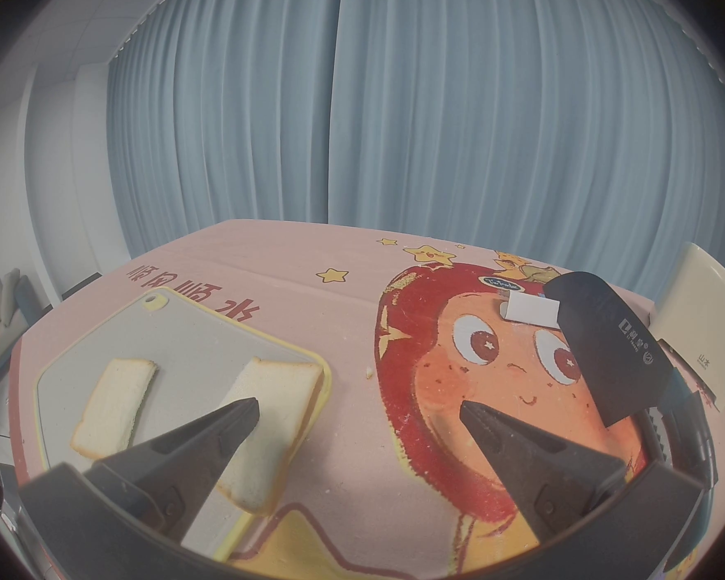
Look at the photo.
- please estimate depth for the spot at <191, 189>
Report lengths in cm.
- 112.8 centimeters
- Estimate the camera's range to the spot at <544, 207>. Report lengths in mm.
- 672 millimeters
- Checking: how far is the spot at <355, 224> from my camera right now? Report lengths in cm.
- 95.7 centimeters
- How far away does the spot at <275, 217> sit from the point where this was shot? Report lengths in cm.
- 105.5 centimeters
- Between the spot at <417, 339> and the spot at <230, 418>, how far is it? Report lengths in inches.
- 5.2 inches
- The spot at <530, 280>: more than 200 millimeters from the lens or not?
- yes
